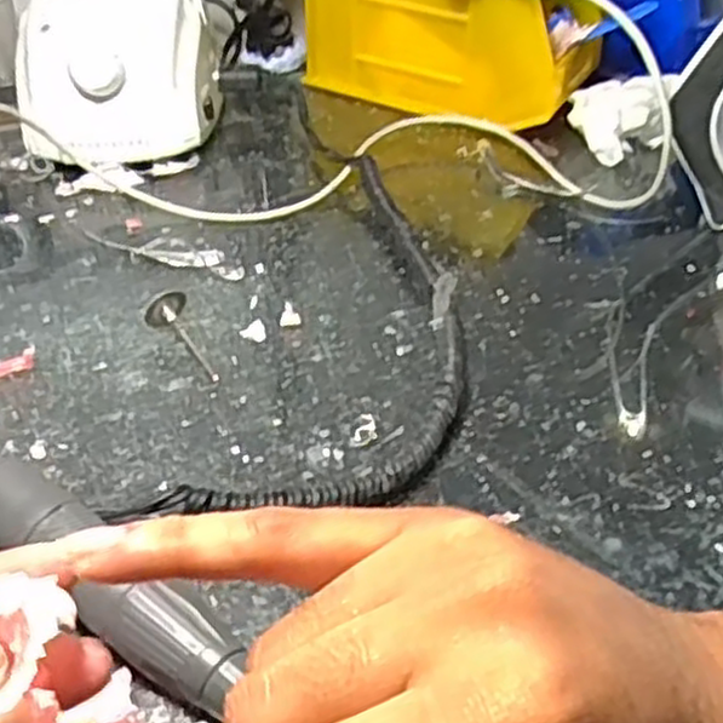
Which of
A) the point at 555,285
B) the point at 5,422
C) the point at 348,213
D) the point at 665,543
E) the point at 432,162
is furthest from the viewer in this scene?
the point at 432,162

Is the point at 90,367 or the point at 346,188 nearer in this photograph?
the point at 90,367

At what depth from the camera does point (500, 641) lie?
15.7 cm

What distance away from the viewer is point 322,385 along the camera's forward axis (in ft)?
1.27

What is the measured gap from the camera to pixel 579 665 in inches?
6.22

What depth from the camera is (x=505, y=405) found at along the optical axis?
0.38m

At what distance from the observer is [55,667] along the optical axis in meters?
0.19

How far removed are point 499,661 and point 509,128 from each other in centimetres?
45.9

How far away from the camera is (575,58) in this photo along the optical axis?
583mm

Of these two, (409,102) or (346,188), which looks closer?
(346,188)

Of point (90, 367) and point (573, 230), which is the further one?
point (573, 230)

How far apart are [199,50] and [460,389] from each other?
0.921ft

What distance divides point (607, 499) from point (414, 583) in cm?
18.6

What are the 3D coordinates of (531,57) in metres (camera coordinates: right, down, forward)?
(0.098, -0.174, 0.533)

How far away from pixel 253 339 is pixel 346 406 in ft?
0.20

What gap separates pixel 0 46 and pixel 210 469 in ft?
1.11

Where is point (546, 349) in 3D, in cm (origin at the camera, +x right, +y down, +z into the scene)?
(8.3, -0.5, 41.1)

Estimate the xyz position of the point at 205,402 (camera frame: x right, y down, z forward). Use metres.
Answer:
(-0.064, 0.017, 0.376)

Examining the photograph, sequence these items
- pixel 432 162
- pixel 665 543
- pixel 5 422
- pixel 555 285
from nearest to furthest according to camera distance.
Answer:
pixel 665 543 → pixel 5 422 → pixel 555 285 → pixel 432 162

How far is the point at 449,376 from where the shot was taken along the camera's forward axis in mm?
373

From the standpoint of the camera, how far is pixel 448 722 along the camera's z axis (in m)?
0.15

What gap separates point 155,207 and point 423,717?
0.39 m

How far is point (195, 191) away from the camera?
0.51 meters
